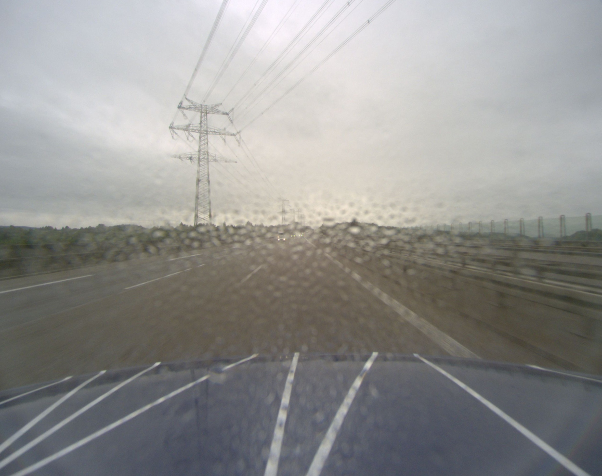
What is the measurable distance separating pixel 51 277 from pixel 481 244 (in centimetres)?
4114

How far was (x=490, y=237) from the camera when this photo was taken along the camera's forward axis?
102 ft

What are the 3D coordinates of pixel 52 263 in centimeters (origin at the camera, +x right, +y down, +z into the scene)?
(-1551, 156, 1421)

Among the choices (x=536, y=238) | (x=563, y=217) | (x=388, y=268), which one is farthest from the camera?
(x=536, y=238)

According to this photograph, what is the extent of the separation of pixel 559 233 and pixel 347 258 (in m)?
23.6

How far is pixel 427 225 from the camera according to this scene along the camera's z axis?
46877 mm

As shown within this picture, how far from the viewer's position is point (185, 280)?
9.20 metres

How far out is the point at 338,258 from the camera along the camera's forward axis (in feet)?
50.4

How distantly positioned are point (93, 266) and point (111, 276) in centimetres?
605

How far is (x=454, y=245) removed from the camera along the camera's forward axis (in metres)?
38.4

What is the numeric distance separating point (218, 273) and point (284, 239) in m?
41.2

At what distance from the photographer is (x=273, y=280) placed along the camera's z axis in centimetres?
851

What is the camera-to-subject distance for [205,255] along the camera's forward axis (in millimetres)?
21418

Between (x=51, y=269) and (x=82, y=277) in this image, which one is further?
(x=51, y=269)

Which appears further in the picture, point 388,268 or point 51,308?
point 388,268

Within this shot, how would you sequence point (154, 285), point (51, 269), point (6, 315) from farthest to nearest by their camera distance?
point (51, 269)
point (154, 285)
point (6, 315)

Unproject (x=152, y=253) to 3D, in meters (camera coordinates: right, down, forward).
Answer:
(-14.77, 1.57, 22.73)

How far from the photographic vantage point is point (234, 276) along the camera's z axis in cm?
988

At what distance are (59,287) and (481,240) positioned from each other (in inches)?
1648

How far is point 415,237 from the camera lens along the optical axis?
170 feet

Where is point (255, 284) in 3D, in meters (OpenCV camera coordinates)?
(-1.58, 1.61, 7.96)

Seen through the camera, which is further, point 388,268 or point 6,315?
point 388,268

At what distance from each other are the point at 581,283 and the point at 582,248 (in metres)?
24.5
